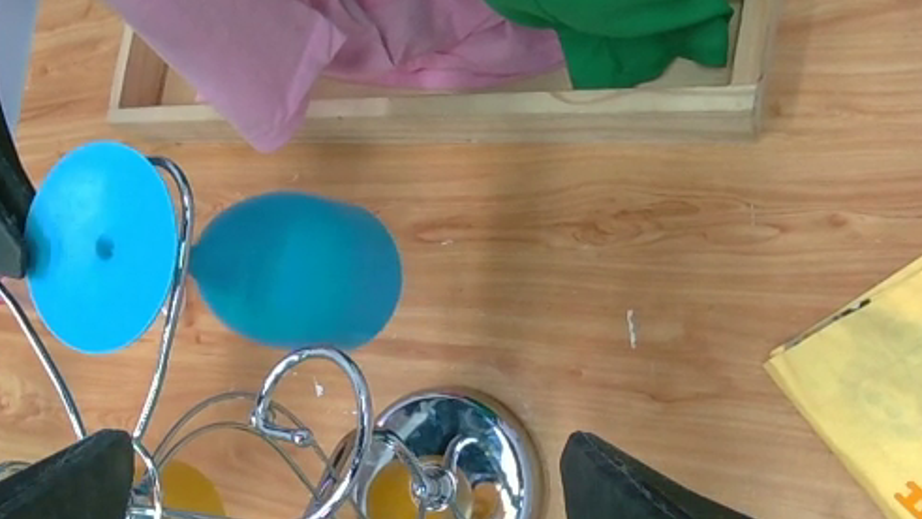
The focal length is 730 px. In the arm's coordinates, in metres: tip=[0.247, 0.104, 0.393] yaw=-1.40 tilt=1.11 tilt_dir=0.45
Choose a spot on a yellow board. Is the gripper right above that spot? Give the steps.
Yellow board: at (883, 378)
Spot straight below the gripper: (644, 476)
Error right in the picture ~ 0.135 m
Error up in the picture ~ 0.053 m
Picture right, in the arm's axes = (cos(yaw), sin(yaw)) = (cos(-1.40), sin(-1.40)) = (0.170, -0.985)
Picture up, in the arm's axes = (-sin(yaw), cos(yaw)) = (0.985, 0.170)
Move = error right * picture right + error up * picture up = 0.135 * (0.170, -0.985) + 0.053 * (0.985, 0.170) = (0.075, -0.124) m
New position = tip + move = (0.247, 0.104) + (0.075, -0.124) = (0.322, -0.020) m
Length of the move = sqrt(0.075**2 + (-0.124)**2) = 0.145 m
Lined up (within 0.02 m)? 0.145 >= 0.02, so no
